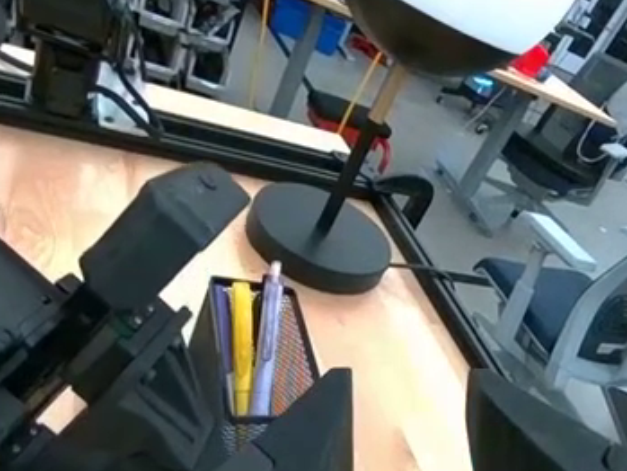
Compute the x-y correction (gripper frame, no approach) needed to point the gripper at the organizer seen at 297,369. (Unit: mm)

Left 40 mm, down 97 mm

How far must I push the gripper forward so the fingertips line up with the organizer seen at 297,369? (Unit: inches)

7.4 in

